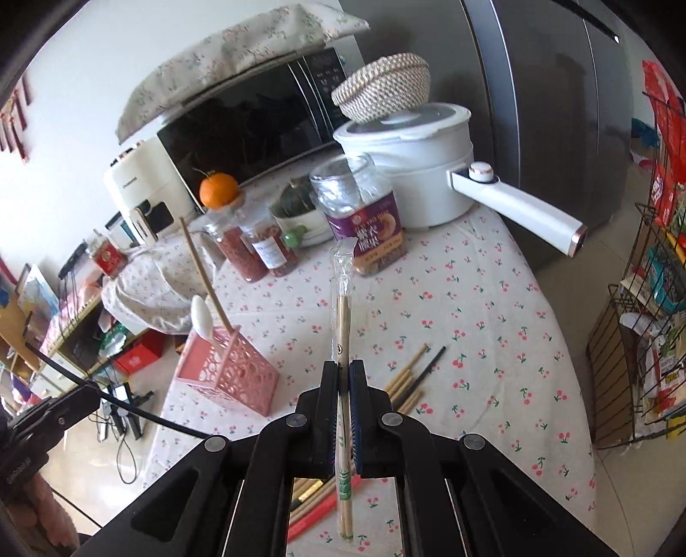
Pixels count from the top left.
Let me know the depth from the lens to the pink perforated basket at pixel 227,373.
Looks like 24.6cm.
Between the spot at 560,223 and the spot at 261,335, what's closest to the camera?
The spot at 560,223 is closer to the camera.
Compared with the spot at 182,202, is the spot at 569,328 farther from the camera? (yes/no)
no
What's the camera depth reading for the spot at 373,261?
38.0cm or so.
